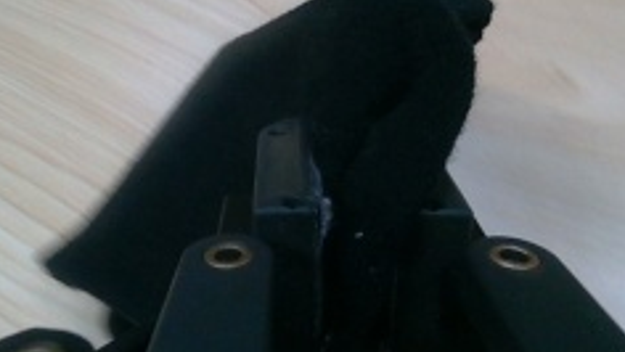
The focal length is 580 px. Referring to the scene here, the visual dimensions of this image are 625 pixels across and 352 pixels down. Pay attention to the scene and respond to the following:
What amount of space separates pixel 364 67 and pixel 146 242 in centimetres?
8.4

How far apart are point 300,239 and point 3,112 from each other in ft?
0.587

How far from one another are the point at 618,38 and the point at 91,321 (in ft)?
0.614

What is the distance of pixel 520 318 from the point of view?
2.46 inches

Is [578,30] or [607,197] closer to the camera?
[607,197]

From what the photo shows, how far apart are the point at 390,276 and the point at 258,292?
0.023 metres

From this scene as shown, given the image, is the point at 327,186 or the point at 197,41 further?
the point at 197,41

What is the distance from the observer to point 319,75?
98 millimetres

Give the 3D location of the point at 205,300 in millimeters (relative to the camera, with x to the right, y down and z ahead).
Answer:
(-12, 14, 64)

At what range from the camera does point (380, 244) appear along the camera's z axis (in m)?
0.079

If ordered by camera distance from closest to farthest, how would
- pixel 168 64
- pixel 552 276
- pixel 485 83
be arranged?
pixel 552 276 → pixel 485 83 → pixel 168 64

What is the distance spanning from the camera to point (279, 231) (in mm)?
76

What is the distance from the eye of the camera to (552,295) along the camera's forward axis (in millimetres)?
67

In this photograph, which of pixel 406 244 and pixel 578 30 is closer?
pixel 406 244

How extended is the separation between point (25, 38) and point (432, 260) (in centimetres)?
20.8

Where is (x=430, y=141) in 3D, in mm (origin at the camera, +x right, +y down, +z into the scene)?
(17, -5, 86)

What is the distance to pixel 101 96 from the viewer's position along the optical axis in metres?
0.206

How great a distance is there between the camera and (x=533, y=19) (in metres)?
0.197

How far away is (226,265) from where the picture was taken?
2.76 inches

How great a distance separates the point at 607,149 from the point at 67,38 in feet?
0.644

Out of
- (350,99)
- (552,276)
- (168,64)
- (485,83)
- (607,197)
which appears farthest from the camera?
(168,64)

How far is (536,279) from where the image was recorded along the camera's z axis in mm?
70

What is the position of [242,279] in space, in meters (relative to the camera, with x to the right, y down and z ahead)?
(-0.008, 0.012, 0.068)
